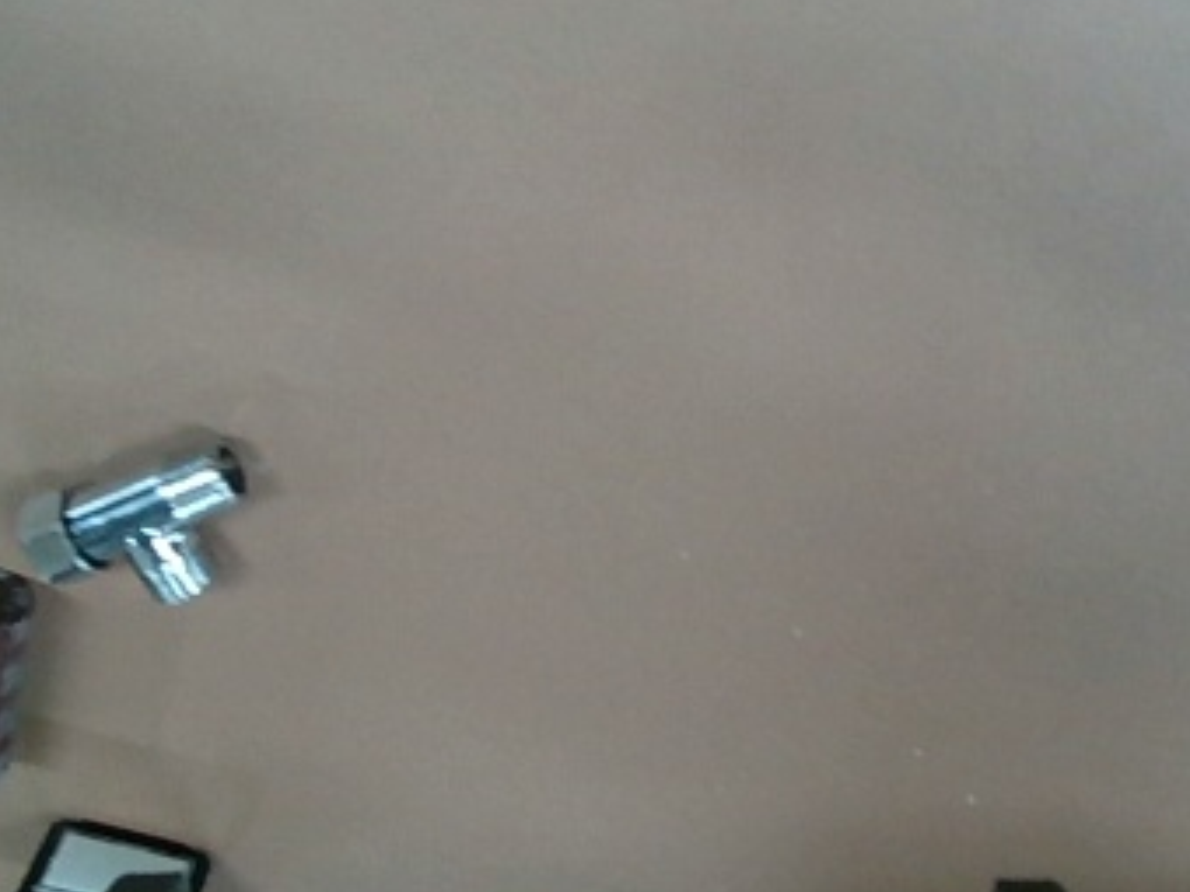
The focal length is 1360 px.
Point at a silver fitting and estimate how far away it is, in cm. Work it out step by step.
Pixel: (141, 512)
Opposite edges: (37, 569), (236, 503)
Apparent size = sqrt((236 - 37)^2 + (569 - 503)^2) = 210 px
Real size: about 5.6 cm
Depth = focal length * real size / apparent size = 1360 * 5.6 / 210 = 36.3 cm
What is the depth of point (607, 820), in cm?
42.7
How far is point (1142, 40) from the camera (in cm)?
33.5
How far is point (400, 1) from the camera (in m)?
0.326
